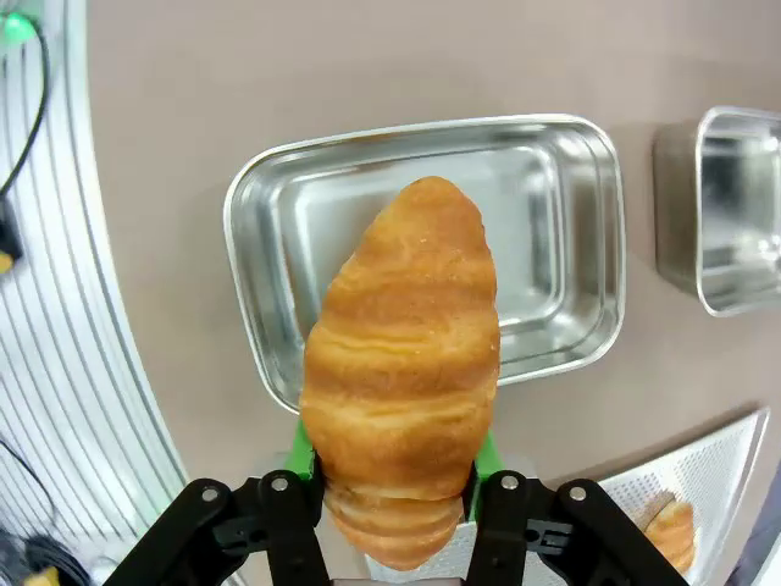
For a two-finger grasp, how wide is the bread seen at (403,353)? (in mm) ~51 millimeters.
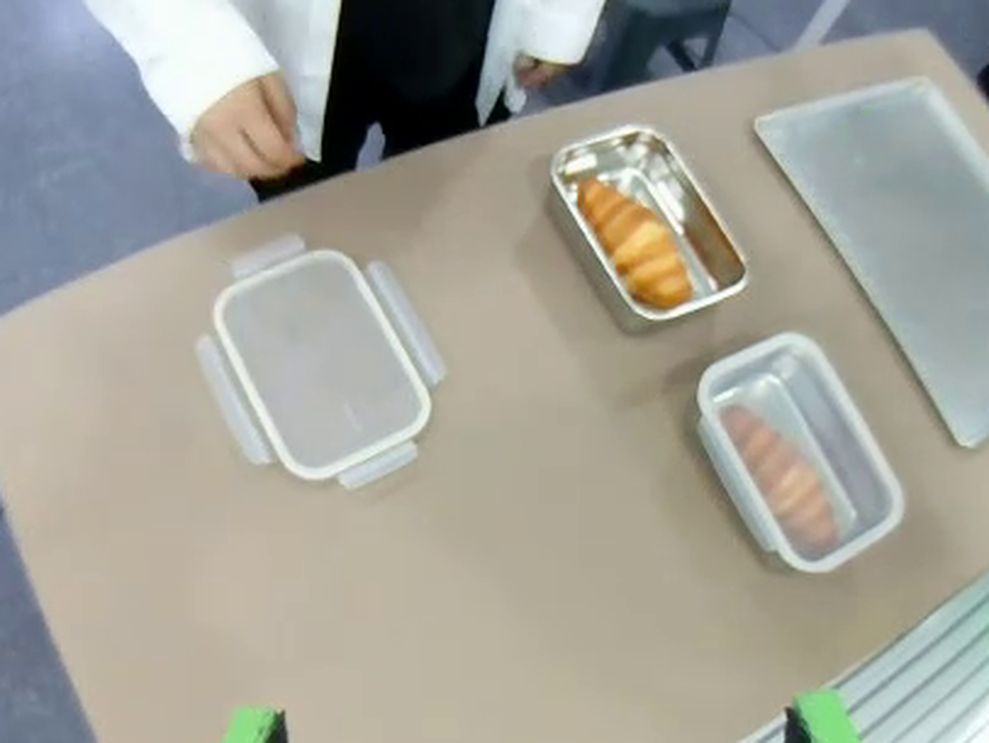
For a two-finger grasp, how wide is the lid seen at (330,381)? (in mm) ~135 millimeters.
